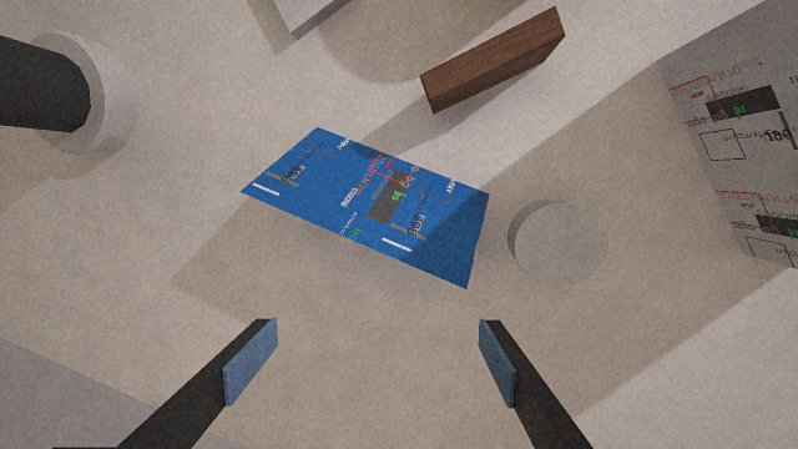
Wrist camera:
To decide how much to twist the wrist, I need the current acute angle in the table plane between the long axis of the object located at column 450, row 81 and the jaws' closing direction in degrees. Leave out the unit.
23
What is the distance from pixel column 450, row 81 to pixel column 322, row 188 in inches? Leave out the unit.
3.6
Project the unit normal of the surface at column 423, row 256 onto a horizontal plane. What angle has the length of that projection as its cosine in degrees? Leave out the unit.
36
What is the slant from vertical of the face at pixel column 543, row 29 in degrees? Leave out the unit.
90
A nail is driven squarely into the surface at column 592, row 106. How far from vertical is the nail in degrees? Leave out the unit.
0
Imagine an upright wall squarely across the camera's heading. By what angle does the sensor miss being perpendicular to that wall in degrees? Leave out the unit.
14
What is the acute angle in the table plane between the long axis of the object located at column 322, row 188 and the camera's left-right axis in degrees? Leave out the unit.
21
